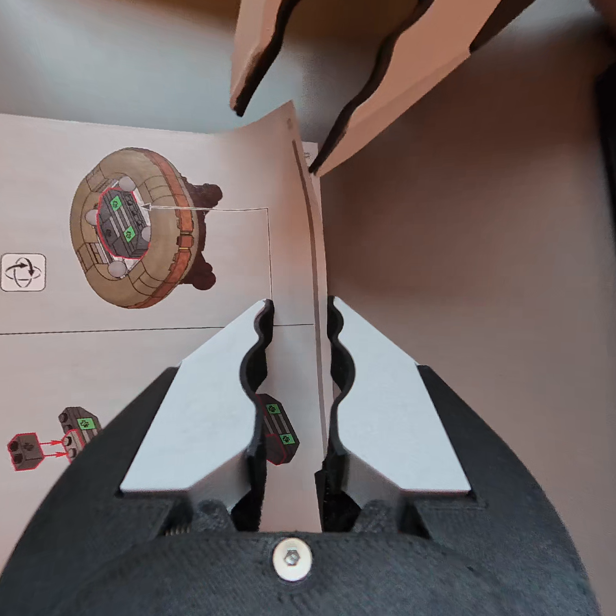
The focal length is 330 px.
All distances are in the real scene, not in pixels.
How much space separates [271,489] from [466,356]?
12.0 cm

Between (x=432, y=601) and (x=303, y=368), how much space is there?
0.373ft

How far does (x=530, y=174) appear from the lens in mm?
207

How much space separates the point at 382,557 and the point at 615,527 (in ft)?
0.72

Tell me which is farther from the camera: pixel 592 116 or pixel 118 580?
pixel 592 116

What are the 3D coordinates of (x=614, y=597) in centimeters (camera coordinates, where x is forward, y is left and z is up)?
(16.6, -16.4, -15.6)

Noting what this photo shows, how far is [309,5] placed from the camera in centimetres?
19.4

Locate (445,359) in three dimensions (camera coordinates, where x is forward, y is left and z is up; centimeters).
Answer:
(17.2, -7.3, -2.8)

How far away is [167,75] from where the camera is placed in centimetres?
16.7

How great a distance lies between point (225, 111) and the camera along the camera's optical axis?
17.1 cm

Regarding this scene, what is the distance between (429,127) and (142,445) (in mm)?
212

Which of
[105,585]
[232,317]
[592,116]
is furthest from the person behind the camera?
[592,116]

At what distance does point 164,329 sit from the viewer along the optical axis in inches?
5.67

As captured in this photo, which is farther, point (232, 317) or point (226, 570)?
point (232, 317)

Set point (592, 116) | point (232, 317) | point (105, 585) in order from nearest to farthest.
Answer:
point (105, 585) → point (232, 317) → point (592, 116)

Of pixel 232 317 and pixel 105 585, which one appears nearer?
pixel 105 585

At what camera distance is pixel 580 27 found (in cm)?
23.9

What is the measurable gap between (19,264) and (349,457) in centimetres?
15.5

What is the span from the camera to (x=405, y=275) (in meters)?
0.18

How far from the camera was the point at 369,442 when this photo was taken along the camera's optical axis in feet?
0.23

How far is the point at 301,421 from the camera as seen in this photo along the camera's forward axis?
149mm

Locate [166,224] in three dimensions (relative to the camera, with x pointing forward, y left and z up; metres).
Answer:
(0.153, 0.065, 0.037)
